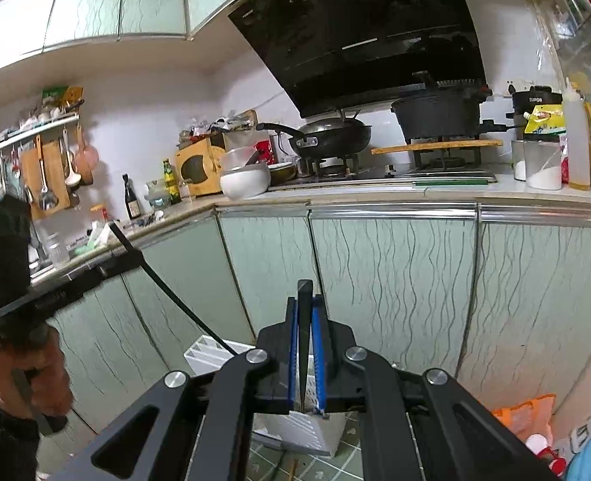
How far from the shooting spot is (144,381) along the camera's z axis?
2.504ft

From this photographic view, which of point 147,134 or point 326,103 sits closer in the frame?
point 326,103

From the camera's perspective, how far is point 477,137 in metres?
0.577

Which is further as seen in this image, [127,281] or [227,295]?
[227,295]

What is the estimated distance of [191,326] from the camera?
3.099 ft

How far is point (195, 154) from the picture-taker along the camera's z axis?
1.243 meters

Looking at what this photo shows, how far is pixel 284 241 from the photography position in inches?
32.74

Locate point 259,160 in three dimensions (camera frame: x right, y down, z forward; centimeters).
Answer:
(-12.7, -28.2, 89.2)

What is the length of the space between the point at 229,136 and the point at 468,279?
44.35 inches

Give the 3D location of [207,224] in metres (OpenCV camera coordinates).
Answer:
(-0.348, -0.062, 0.995)

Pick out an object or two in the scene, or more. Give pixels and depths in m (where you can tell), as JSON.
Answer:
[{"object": "orange bag", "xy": [524, 417]}, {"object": "basket", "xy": [215, 356], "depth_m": 0.361}]

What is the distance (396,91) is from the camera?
895 millimetres

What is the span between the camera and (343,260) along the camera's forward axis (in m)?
0.715

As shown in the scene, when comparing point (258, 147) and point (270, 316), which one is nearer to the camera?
point (270, 316)

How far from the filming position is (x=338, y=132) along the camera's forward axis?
32.27 inches

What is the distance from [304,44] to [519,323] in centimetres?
119.3

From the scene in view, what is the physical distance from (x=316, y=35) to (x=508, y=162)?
89.1 cm

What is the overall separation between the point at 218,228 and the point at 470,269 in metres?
0.902
